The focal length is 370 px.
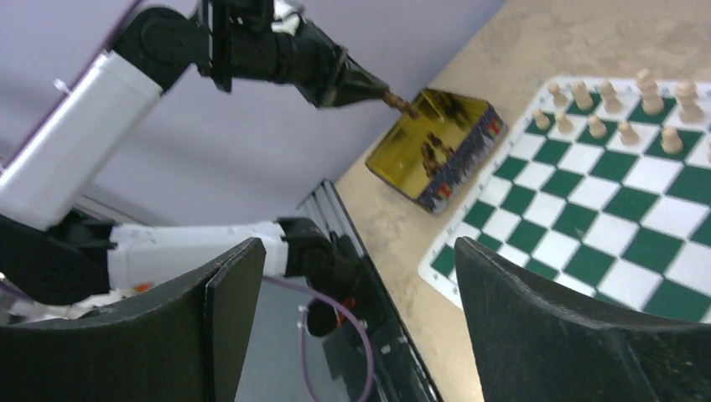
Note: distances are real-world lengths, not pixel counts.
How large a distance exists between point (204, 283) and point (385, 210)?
52.8cm

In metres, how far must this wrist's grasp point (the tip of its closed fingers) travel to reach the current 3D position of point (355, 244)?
0.474

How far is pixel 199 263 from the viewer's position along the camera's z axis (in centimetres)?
41.1

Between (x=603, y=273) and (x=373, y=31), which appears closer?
(x=603, y=273)

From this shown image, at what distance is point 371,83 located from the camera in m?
0.448

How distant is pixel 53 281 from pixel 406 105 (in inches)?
16.78

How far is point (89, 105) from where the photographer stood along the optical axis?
32.6 cm

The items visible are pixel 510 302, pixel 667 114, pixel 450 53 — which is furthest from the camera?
pixel 450 53

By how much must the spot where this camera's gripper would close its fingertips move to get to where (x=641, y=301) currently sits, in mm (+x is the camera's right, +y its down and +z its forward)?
(245, 67, 164)

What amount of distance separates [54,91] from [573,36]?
2.664 feet

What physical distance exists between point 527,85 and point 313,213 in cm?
45.7

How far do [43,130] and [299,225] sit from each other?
0.936ft

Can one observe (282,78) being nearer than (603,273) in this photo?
No

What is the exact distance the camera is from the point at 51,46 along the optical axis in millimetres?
556

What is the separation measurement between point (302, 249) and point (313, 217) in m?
0.292

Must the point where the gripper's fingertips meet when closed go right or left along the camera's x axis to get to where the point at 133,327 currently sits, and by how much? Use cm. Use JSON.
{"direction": "left", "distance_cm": 3.9}

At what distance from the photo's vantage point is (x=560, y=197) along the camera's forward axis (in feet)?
1.351

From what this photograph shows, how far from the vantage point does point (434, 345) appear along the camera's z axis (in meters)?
0.431

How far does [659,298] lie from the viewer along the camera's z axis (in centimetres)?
30.6

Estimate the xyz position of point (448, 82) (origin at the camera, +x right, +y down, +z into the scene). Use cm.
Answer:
(16.0, -23.2, 67.7)

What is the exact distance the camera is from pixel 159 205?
0.716 meters

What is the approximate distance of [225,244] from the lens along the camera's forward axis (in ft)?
1.389

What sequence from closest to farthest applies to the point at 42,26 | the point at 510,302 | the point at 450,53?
1. the point at 510,302
2. the point at 42,26
3. the point at 450,53

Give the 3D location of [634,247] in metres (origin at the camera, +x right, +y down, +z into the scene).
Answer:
(0.255, 0.038, 0.337)

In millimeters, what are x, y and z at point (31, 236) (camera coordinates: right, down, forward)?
(-301, 27, 328)

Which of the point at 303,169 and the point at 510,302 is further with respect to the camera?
the point at 303,169

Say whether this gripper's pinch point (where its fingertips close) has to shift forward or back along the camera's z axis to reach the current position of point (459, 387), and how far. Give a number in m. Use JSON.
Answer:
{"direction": "forward", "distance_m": 0.237}
